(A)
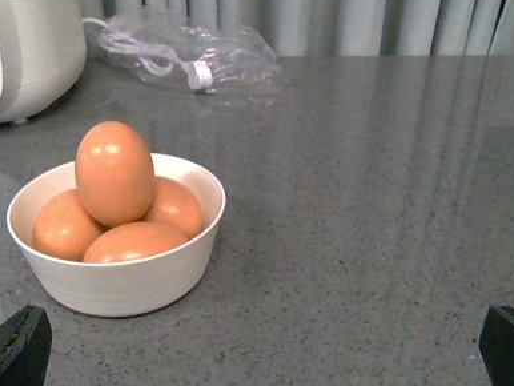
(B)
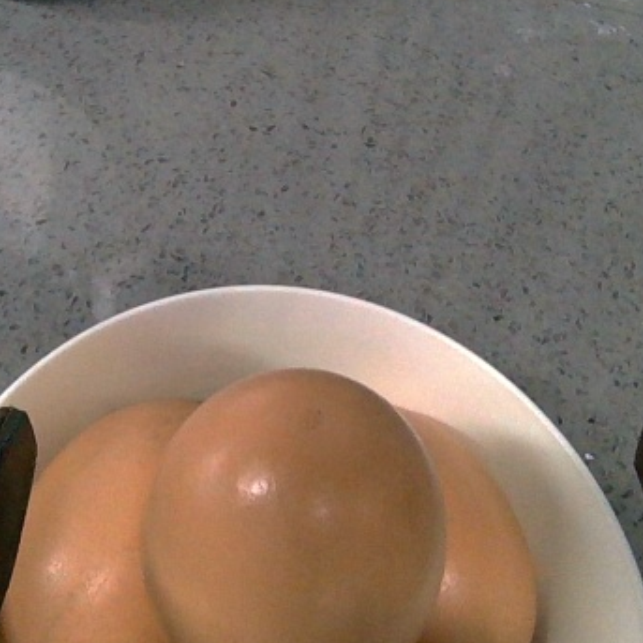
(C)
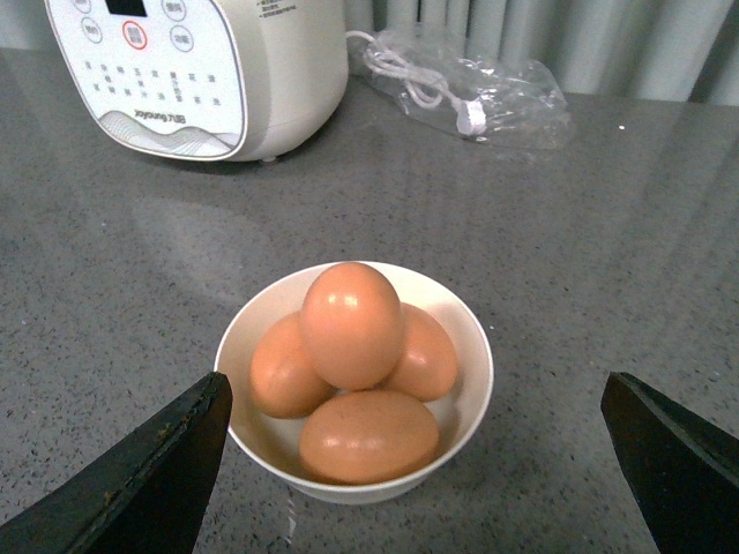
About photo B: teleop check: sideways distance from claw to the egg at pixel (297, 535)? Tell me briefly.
For the egg at pixel (297, 535): 3 mm left.
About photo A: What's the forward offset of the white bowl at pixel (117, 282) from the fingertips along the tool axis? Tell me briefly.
Looks like 122 mm.
